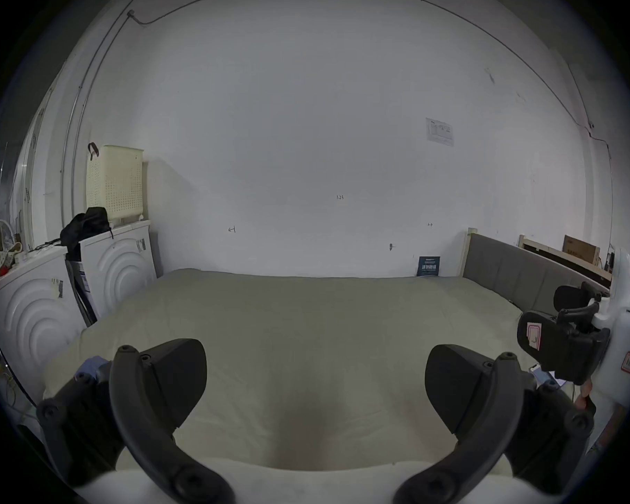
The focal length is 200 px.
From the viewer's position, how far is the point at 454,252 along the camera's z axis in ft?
3.838

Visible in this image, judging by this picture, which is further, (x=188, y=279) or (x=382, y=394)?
(x=188, y=279)

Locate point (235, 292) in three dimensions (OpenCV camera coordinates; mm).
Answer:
(-386, 199, 899)

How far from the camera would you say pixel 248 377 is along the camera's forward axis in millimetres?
429

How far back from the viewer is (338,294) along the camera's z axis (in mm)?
931

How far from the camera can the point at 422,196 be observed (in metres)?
1.079

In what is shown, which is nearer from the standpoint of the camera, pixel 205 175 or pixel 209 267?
pixel 205 175

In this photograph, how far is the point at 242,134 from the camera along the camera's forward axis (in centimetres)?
96.8

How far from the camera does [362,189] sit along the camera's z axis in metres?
1.069

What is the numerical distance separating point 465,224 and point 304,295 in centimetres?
119.7

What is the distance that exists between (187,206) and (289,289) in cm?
85.6

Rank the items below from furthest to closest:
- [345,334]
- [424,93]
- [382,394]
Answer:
[424,93] > [345,334] > [382,394]

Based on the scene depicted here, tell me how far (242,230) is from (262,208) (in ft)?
0.599

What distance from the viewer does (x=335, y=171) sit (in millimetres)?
1040

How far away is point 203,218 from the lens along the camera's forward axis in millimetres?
1099

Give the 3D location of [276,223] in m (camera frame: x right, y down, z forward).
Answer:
(-0.220, -0.167, 1.112)

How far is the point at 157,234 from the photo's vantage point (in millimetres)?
1117

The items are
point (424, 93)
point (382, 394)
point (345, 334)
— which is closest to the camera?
point (382, 394)

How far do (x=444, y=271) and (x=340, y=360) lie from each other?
3.645 feet

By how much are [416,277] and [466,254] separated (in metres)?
0.430

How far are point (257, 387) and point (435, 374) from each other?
18.85 inches

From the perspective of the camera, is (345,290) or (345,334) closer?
(345,334)

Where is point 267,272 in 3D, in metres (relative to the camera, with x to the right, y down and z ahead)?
(-0.293, 0.127, 1.186)
